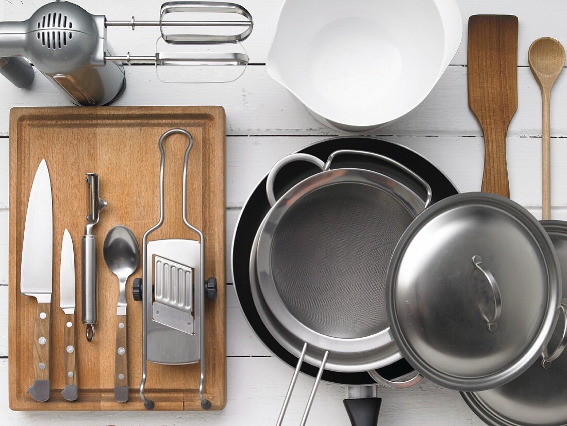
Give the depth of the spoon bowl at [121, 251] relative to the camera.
I'd say 73.4 cm.
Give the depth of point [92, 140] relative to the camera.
I'd say 74.9 cm.
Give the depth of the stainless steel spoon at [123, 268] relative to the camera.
I'd say 73.4 cm.
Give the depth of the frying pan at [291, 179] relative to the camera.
I'd say 72.3 cm.
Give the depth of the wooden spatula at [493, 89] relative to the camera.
I'd say 76.2 cm.
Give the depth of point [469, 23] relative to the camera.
I'd say 76.1 cm.
